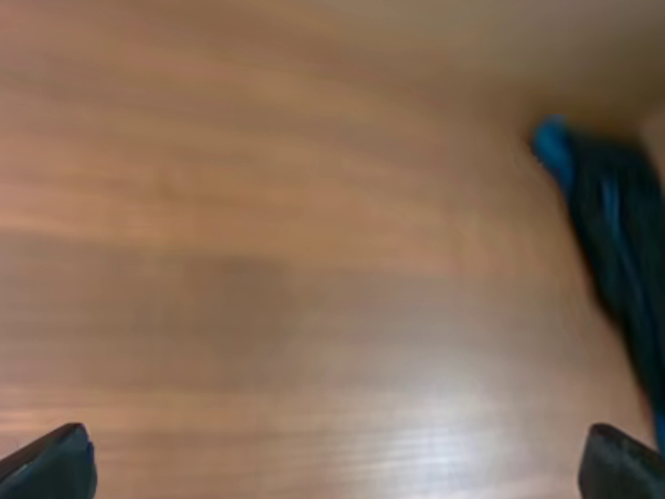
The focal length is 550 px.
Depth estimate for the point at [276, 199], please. Roughly 54.5 centimeters.
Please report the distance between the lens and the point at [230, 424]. I'd say 42.2 centimeters.
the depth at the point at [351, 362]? Close to 49.9 centimeters.
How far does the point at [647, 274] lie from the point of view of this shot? That's 73.5 centimeters.
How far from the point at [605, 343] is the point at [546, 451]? roughly 20.4 centimeters
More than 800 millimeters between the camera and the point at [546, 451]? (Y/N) N
